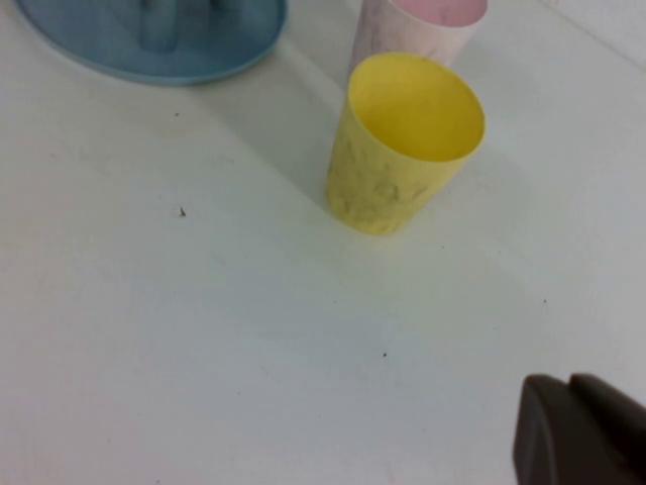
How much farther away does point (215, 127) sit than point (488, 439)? around 2.4 inches
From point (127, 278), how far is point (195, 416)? around 3.2 inches
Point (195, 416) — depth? around 11.6 inches
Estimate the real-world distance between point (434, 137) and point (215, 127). around 5.4 inches
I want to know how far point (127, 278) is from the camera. around 12.7 inches
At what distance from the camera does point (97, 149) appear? around 14.1 inches
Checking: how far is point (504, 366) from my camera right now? around 14.0 inches
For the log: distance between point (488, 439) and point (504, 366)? around 1.8 inches
